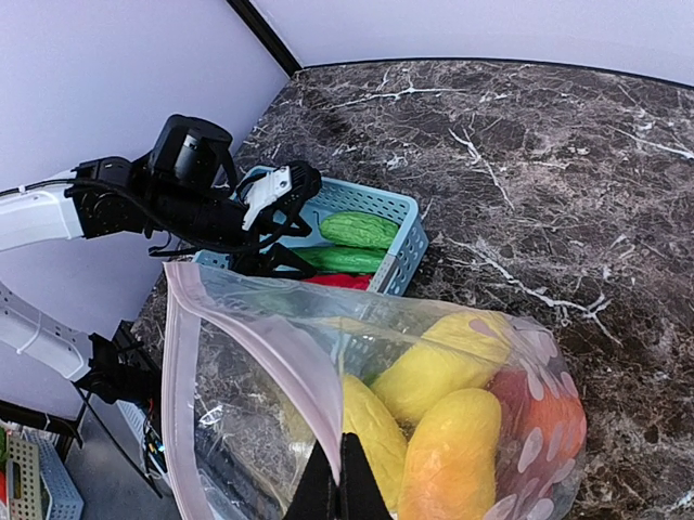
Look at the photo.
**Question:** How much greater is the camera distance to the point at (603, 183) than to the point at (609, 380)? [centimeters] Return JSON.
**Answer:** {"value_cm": 7.9}

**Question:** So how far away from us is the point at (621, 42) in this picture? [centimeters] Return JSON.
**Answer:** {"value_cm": 36.1}

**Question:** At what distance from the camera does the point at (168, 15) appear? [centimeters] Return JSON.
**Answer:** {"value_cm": 59.2}

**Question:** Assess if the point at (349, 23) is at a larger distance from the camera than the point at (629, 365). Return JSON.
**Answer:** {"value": true}

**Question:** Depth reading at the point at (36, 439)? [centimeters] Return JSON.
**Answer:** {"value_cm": 62.1}

